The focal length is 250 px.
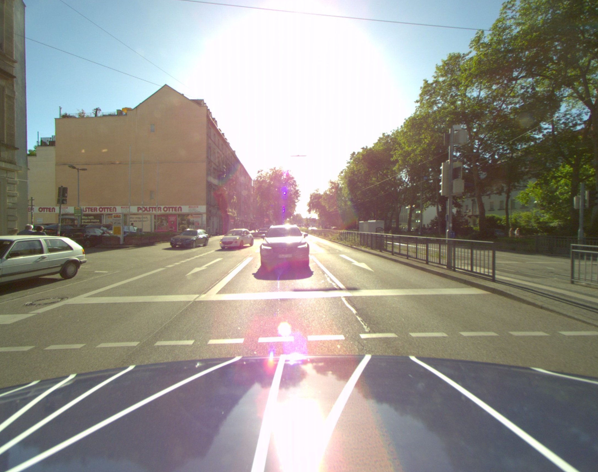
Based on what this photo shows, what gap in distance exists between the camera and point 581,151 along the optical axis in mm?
23636

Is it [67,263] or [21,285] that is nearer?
[21,285]

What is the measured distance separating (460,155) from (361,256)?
2621 cm

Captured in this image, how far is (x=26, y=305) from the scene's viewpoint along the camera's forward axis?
5.59m

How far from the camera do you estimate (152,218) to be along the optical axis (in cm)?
3626

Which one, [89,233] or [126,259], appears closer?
[126,259]

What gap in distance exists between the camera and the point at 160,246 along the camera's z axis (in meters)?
20.4

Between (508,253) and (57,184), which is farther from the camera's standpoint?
(57,184)

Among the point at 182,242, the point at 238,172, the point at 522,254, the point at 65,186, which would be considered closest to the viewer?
the point at 522,254

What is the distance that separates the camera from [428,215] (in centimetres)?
7761

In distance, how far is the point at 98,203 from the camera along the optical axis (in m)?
36.5

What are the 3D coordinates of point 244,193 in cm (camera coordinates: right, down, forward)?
(-1566, -1182, 6883)

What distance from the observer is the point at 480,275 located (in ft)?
26.0

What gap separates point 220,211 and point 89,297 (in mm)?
37689

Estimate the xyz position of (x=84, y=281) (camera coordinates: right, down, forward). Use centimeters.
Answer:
(-731, 154, 812)

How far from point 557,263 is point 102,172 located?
49137 millimetres

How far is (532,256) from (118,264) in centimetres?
2089

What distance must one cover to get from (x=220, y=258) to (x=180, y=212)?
2637 centimetres

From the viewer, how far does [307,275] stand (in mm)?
8653

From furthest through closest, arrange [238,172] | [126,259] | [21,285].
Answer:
[238,172], [126,259], [21,285]

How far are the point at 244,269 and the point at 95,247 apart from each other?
613 inches

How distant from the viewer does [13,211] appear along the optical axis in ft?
31.7

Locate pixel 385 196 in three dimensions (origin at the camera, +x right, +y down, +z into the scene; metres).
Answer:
(20.20, -9.45, 60.98)
